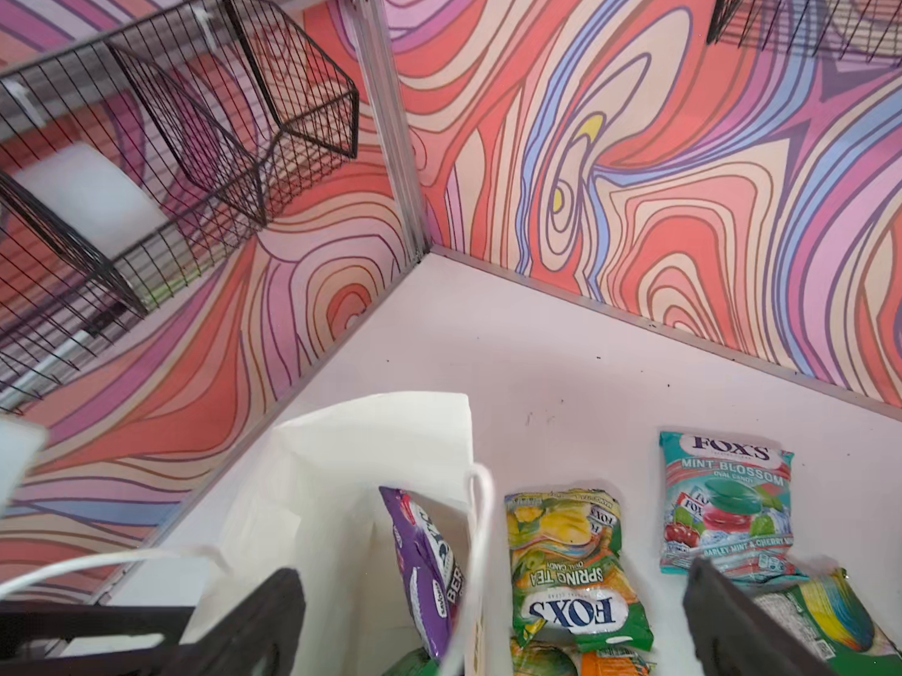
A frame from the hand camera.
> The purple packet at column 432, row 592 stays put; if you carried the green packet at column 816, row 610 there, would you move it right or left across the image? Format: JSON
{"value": "left"}
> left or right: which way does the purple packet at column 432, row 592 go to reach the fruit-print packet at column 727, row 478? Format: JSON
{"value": "right"}
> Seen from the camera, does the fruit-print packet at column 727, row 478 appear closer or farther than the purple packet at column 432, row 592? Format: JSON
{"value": "farther"}
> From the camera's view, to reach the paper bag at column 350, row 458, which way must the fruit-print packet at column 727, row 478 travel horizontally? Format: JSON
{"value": "left"}
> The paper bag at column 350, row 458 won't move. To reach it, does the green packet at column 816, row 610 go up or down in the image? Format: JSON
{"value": "up"}
